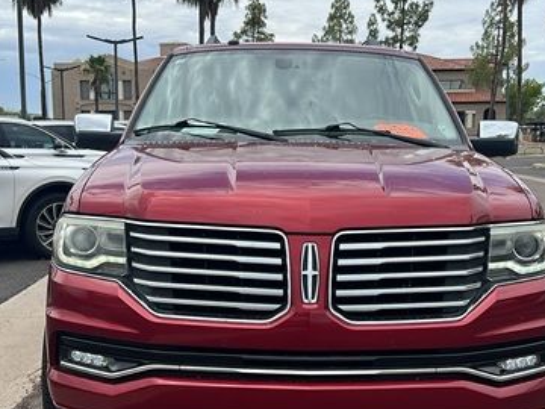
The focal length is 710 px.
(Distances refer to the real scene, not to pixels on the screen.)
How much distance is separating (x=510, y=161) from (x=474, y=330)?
120ft

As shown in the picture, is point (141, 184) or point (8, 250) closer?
point (141, 184)

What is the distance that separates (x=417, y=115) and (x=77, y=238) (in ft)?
6.90

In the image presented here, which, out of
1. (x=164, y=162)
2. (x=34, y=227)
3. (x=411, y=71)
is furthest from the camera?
(x=34, y=227)

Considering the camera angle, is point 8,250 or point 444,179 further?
point 8,250

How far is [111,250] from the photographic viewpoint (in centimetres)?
263

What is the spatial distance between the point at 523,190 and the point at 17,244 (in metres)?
8.17

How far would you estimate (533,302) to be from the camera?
8.64ft

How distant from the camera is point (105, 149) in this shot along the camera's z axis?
175 inches

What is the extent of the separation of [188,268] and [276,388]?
0.52m

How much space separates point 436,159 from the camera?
3098 mm

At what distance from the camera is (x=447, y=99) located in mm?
4189

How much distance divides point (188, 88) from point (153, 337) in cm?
198

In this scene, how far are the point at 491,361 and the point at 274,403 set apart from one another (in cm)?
80

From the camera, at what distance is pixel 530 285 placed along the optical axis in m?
2.65

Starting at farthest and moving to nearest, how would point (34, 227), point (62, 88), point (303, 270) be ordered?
point (62, 88)
point (34, 227)
point (303, 270)

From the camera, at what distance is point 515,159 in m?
38.5

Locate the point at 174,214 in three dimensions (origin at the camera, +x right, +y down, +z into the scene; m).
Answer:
(-0.35, 0.04, 2.54)

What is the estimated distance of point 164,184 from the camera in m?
2.67

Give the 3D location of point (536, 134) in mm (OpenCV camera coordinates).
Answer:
(22627, -6022, 60779)

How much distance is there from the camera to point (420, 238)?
2.55 metres

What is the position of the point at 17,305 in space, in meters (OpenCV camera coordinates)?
(-2.25, 0.89, 6.30)

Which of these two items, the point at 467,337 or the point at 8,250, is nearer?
the point at 467,337
